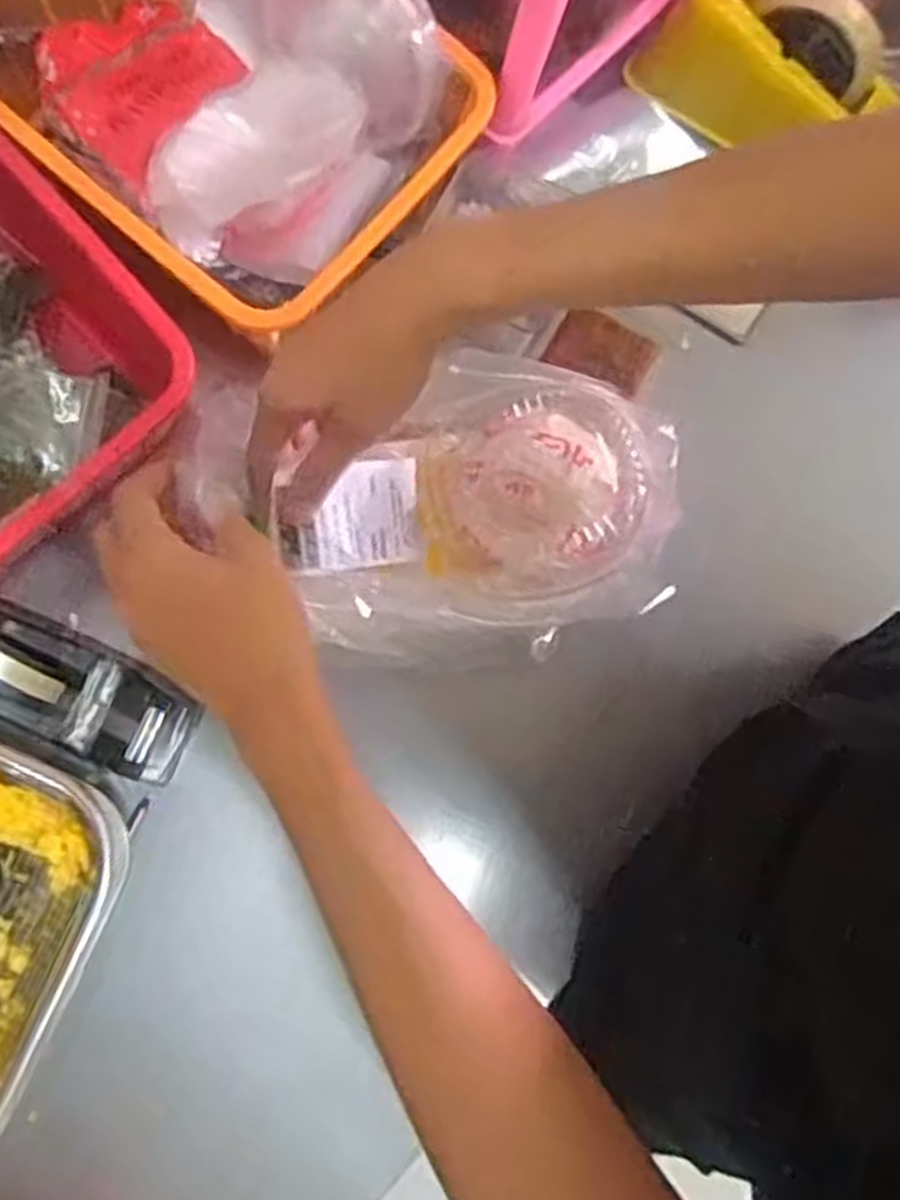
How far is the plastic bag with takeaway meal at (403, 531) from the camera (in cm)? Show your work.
Endpoints: (181, 521), (677, 477)
Physical size: about 26.9 cm
Size in the image = sqrt((677 - 181)^2 + (521 - 477)^2) = 498 px
Focal length: about 960 px
Distance from the camera = focal length * physical size / size in the image = 960 * 26.9 / 498 = 51.9 cm
